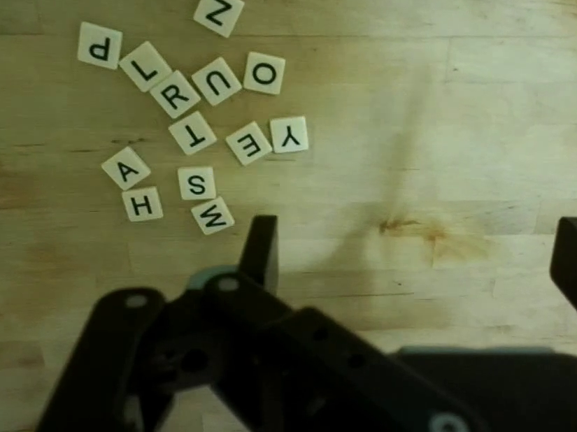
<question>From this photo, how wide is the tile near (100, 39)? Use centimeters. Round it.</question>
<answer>Approximately 2 cm.</answer>
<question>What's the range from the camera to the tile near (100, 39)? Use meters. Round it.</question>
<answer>Approximately 0.25 m.</answer>
